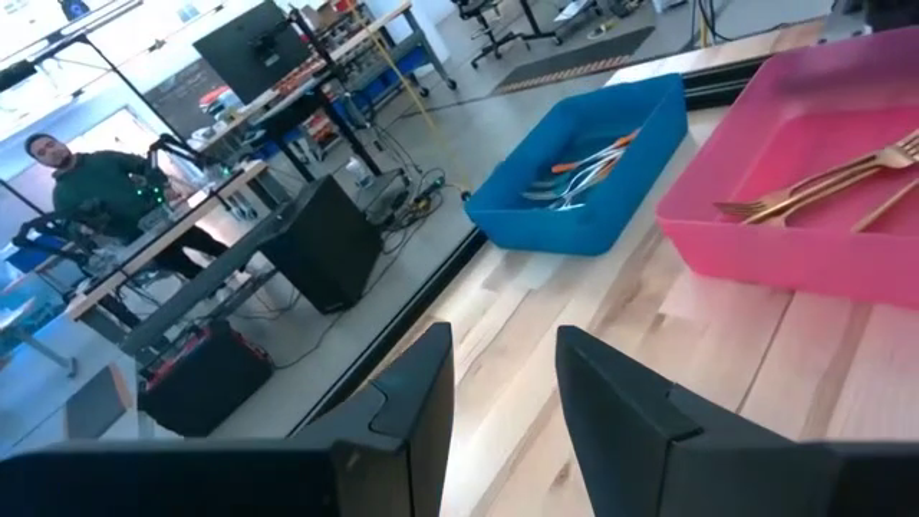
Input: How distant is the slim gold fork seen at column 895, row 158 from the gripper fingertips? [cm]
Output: 42.1 cm
